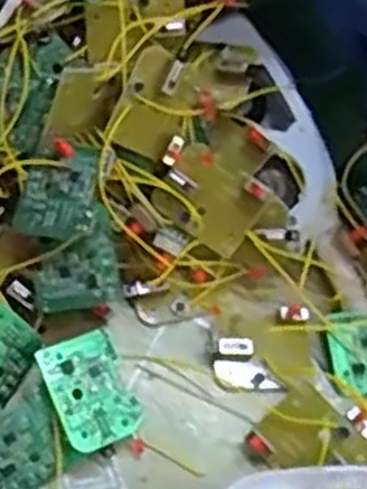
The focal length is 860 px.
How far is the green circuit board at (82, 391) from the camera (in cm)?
33.5
